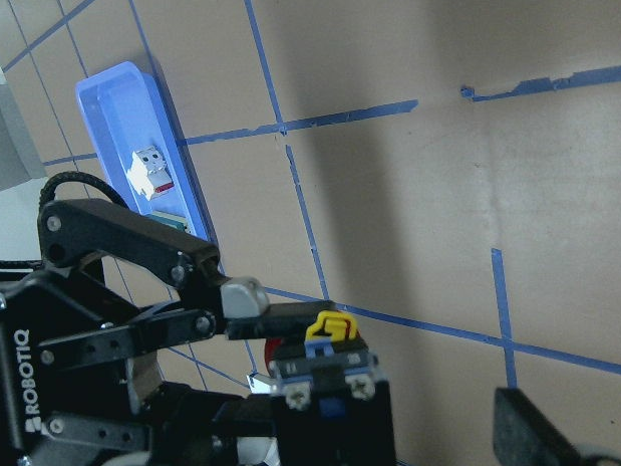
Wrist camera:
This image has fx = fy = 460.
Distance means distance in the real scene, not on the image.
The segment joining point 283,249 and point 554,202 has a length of 363 mm.
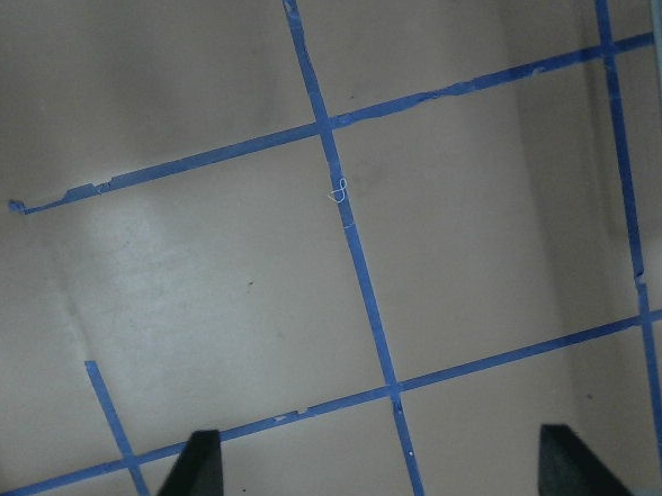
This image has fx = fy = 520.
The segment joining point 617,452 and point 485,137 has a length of 331 mm.
